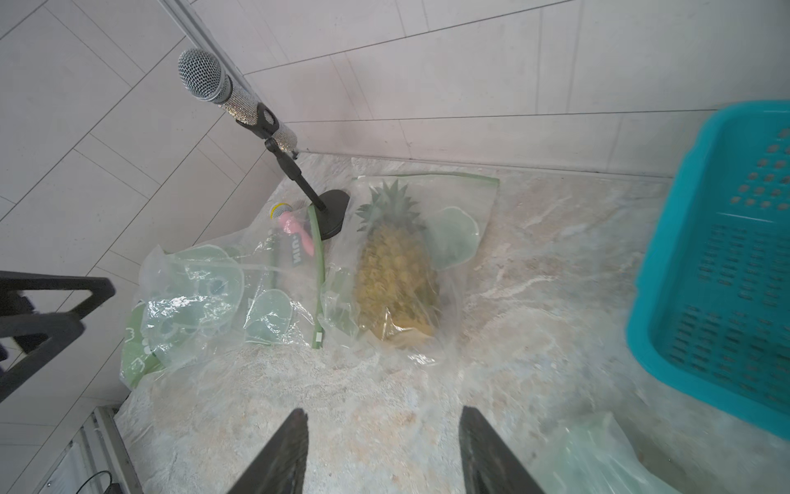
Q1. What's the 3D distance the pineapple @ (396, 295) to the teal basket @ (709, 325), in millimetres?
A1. They're about 309 mm apart.

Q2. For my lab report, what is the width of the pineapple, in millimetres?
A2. Somewhere near 92 mm.

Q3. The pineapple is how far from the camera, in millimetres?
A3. Depth: 309 mm.

